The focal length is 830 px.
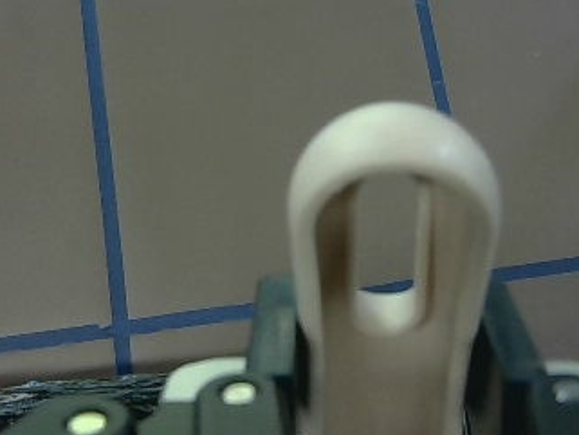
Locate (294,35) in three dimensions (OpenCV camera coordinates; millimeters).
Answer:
(4, -129, 584)

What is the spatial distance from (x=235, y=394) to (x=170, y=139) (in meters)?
0.457

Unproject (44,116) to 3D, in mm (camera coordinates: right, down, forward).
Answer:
(-161, -66, 549)

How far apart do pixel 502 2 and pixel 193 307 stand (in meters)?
0.319

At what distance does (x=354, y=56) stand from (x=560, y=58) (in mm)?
157

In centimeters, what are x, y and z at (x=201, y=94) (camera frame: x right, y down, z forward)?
(-6.0, -8.4, 56.5)

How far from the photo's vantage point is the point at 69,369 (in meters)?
0.519

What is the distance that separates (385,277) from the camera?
554mm

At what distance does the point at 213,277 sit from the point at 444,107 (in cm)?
20.2

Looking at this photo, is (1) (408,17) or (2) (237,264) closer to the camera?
(2) (237,264)

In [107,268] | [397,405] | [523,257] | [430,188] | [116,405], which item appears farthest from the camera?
[523,257]

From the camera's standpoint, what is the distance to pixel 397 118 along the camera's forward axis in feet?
0.400

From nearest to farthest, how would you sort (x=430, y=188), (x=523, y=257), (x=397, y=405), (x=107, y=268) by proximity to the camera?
(x=430, y=188)
(x=397, y=405)
(x=107, y=268)
(x=523, y=257)

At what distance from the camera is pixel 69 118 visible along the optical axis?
55.1 centimetres

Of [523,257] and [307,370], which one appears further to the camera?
[523,257]

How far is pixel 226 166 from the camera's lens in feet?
1.828

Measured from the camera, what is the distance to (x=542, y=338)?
55.6cm

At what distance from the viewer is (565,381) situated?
0.368ft

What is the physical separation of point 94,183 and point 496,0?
0.322 m

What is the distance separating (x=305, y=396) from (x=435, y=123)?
0.051 meters

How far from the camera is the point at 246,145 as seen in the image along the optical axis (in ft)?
1.843

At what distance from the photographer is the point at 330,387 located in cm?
15.4

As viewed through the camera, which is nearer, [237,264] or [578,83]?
[237,264]
